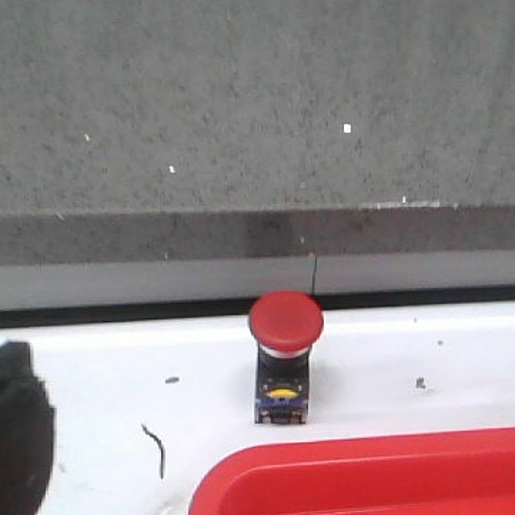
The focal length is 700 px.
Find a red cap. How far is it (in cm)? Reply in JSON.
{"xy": [286, 317], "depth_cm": 35.3}
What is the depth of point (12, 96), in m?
0.45
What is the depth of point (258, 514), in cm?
34.7
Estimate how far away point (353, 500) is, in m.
0.35
